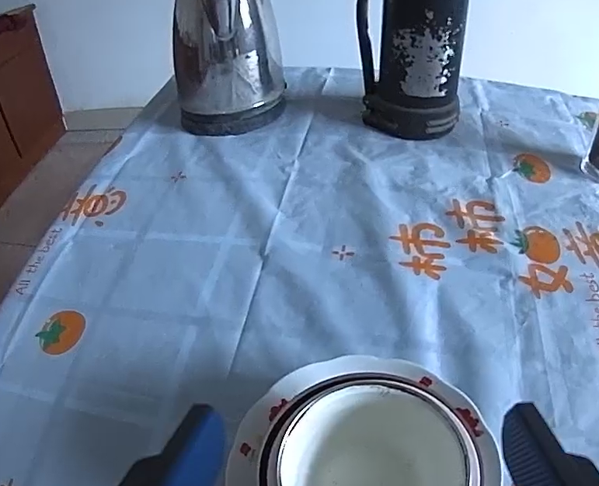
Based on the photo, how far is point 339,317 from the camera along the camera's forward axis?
0.417m

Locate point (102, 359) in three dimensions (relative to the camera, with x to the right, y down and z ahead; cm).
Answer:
(-18.3, 10.2, 40.1)

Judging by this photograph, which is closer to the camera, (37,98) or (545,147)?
(545,147)

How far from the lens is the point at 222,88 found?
2.061 ft

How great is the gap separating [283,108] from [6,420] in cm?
55.0

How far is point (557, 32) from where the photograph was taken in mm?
1569

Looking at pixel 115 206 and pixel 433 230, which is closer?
pixel 433 230

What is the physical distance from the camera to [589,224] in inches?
19.06

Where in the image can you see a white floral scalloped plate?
(249, 459)

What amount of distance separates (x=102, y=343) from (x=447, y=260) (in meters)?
0.345

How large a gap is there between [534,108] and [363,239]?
1.426 ft

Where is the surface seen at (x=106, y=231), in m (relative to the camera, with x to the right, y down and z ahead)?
(-0.228, -0.017, 0.529)

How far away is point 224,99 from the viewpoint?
2.084 feet

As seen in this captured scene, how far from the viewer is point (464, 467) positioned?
0.227m

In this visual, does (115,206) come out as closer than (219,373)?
No

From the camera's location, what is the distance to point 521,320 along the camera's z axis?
0.397m

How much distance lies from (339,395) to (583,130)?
62.2 centimetres

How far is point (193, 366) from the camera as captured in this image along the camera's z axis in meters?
0.390

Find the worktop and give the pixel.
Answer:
(219,253)
